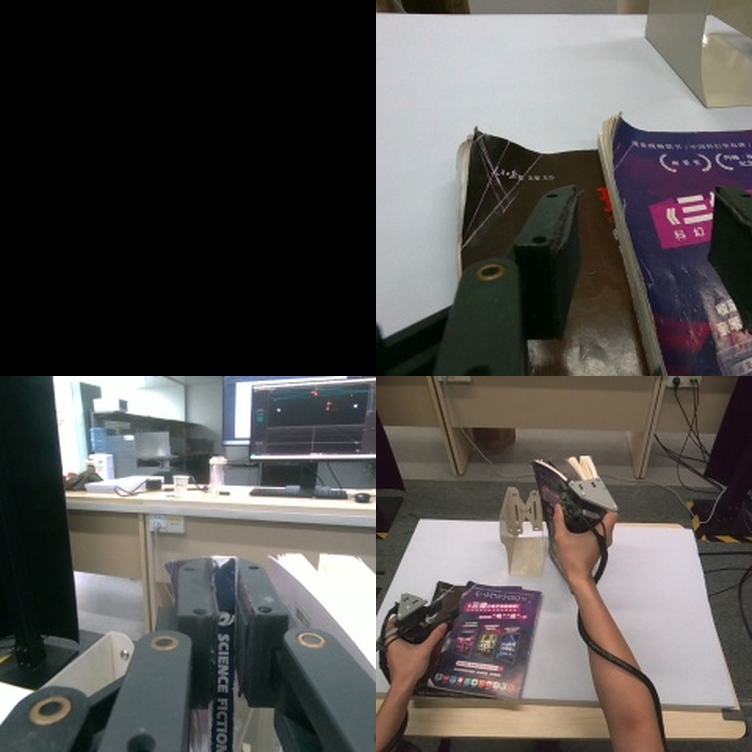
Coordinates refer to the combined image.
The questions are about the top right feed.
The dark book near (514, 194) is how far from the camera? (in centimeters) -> 17.1 cm
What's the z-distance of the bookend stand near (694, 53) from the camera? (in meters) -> 0.249 m
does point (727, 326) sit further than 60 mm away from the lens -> Yes
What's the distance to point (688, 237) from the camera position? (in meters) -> 0.146 m
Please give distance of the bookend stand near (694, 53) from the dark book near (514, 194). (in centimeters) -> 18.1 cm
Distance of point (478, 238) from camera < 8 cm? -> No
